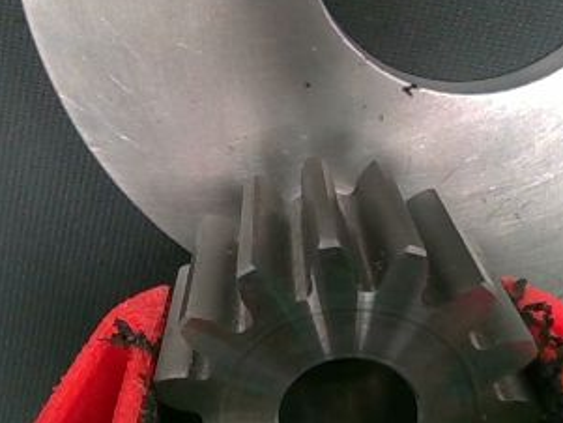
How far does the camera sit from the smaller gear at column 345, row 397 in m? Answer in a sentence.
I'd say 0.084 m.
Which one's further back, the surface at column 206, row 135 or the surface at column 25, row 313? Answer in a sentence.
That would be the surface at column 25, row 313.
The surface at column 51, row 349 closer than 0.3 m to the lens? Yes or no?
Yes.
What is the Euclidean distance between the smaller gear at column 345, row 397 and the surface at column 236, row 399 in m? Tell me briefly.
Looks like 0.012 m.
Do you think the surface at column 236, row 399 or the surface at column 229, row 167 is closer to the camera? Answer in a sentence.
The surface at column 236, row 399 is nearer.
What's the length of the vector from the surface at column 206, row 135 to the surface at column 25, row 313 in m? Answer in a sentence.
My estimate is 0.051 m.
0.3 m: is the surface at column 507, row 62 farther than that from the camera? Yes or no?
No.
